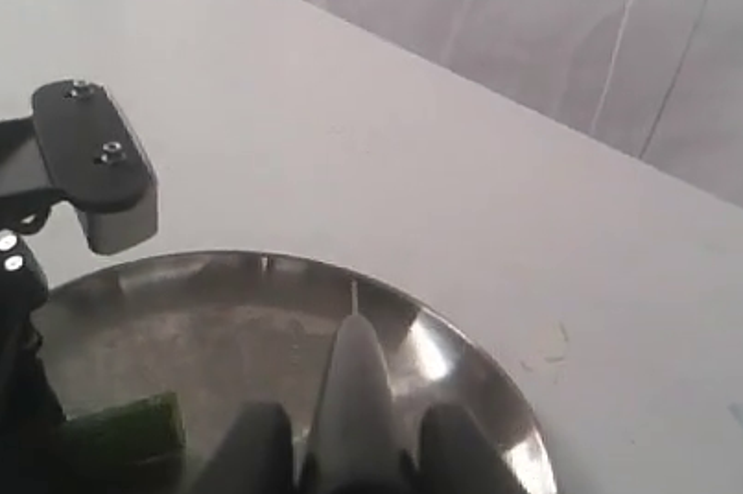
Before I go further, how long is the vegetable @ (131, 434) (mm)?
close to 44 millimetres
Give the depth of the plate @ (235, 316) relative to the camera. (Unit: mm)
The camera is 444 millimetres from the plate @ (235, 316).
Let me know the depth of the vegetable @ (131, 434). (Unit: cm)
35.8 centimetres, roughly.
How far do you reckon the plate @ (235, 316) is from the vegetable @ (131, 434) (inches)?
Straight line: 3.9 inches.
